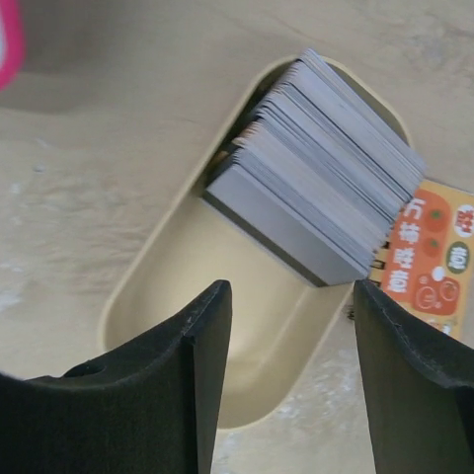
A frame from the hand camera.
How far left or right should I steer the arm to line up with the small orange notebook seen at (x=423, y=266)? 83 millimetres to the right
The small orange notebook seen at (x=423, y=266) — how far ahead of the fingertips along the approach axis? 79 millimetres
